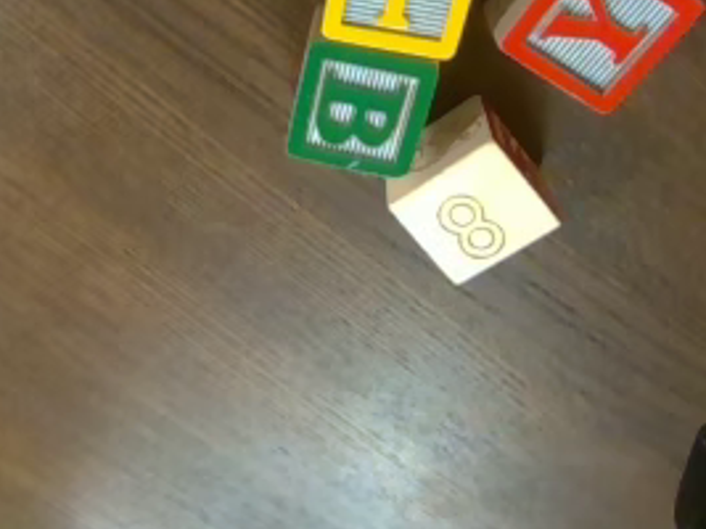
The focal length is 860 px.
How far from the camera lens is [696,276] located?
260 mm

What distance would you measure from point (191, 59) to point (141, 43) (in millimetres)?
14

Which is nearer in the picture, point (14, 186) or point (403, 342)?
point (14, 186)

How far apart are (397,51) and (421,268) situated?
84 millimetres

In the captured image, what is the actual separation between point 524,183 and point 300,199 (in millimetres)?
67

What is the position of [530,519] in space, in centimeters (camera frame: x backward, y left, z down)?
(-31.4, -5.8, 8.6)

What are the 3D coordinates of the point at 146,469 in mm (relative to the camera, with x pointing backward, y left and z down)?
(-310, 75, 74)

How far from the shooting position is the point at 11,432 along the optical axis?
0.994ft

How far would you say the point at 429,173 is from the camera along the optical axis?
212mm

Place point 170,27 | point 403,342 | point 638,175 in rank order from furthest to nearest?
point 403,342 > point 638,175 > point 170,27

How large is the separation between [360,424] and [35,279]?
0.117 meters

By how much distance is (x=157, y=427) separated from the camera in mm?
298

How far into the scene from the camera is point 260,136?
0.780 feet

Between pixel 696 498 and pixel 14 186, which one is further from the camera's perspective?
pixel 14 186

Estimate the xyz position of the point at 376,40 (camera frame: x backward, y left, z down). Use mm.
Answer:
(-191, -5, -50)

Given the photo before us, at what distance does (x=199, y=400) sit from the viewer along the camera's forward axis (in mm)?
291

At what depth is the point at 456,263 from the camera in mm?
223

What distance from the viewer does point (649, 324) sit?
26.9 cm

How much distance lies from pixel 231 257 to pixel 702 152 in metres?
0.131

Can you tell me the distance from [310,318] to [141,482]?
0.099 m

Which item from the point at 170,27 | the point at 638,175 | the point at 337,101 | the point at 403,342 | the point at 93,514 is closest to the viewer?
the point at 337,101

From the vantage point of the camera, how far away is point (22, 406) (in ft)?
0.970
